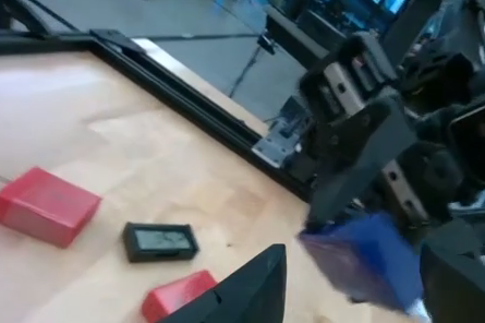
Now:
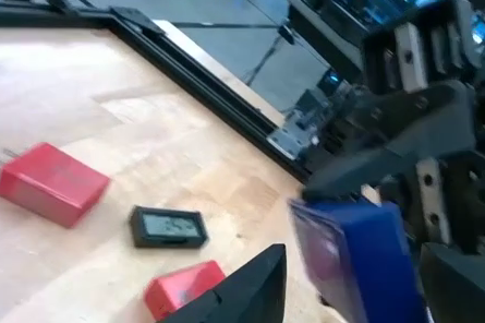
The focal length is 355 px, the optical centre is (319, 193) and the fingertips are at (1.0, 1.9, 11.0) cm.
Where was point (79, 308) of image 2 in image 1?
[79, 322]
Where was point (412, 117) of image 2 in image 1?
[365, 136]
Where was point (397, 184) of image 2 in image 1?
[371, 188]
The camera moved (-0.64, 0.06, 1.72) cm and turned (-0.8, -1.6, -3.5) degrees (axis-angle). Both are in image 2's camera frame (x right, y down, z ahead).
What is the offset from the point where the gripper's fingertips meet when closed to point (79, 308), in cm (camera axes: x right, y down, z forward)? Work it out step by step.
Same point in image 1: (79, 322)
Lens distortion: small
Without the rotation = (79, 322) rotated by (0.8, 1.6, 3.5) degrees = (87, 300)
Parallax in x = 87 - 79 = 8 px, too small to triangulate
Depth ~ 23.2 cm
Right of the camera ~ -16.0 cm
Down from the camera ~ 7.6 cm
Offset = (right, down, depth) - fingertips = (-16.0, 7.6, 23.2) - (1.0, 1.9, 11.0) = (-17.0, 5.7, 12.2) cm
If I closed now, would that point be between the fingertips? no
